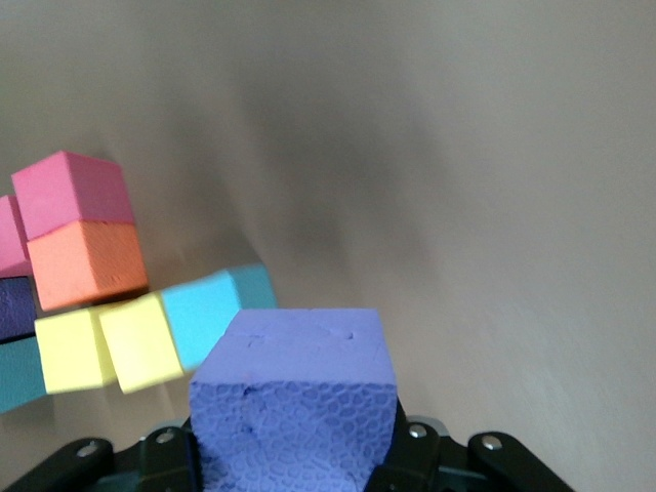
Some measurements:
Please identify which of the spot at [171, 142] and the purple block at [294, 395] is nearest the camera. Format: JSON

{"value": "purple block at [294, 395]"}

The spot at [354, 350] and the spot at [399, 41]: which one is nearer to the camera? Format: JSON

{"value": "spot at [354, 350]"}

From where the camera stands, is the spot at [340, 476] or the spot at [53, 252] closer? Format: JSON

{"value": "spot at [340, 476]"}

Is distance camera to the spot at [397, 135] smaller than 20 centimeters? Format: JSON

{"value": false}

